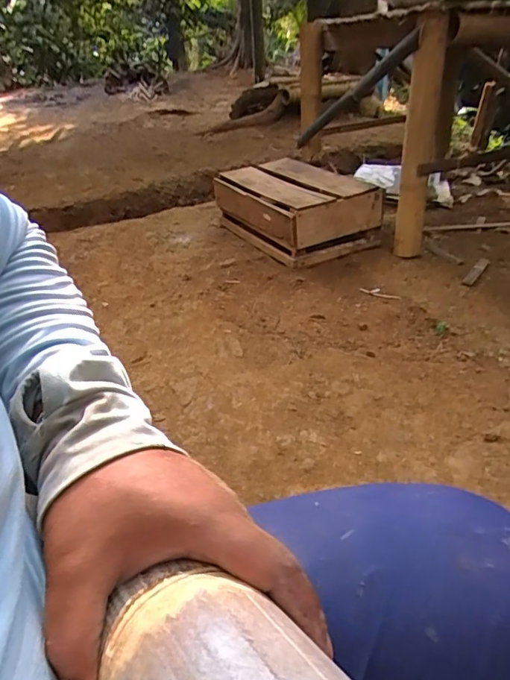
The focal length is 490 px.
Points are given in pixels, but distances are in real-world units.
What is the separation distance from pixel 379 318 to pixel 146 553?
1.173m

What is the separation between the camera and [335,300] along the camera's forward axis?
4.612 ft

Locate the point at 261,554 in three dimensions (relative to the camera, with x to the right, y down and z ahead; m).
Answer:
(0.003, 0.095, 0.216)

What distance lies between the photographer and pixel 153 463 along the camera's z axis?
24.1cm

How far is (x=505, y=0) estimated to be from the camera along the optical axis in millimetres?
1272

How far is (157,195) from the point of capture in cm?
258.6

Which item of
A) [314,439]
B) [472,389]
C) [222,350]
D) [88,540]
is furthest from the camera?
[222,350]

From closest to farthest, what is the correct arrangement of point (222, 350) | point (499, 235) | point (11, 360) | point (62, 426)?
point (62, 426) < point (11, 360) < point (222, 350) < point (499, 235)

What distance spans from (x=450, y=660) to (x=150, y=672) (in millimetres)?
172

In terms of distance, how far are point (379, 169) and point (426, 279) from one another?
1.060 meters

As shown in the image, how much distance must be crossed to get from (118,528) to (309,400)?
84.0cm

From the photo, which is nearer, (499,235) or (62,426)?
(62,426)

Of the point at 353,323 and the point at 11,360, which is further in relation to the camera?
the point at 353,323

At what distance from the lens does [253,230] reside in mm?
1726

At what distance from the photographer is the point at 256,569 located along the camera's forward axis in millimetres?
214

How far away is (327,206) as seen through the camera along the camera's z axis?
1.540 meters

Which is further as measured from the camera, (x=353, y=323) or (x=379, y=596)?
(x=353, y=323)

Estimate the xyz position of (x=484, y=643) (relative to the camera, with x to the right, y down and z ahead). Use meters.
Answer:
(0.123, 0.163, 0.263)

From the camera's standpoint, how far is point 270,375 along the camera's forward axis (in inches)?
44.13

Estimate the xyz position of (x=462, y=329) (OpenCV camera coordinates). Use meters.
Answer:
(0.526, -0.027, 1.237)

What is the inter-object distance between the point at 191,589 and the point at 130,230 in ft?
6.514

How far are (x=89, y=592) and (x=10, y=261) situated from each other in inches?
8.93

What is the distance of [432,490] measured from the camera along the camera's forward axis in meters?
0.339
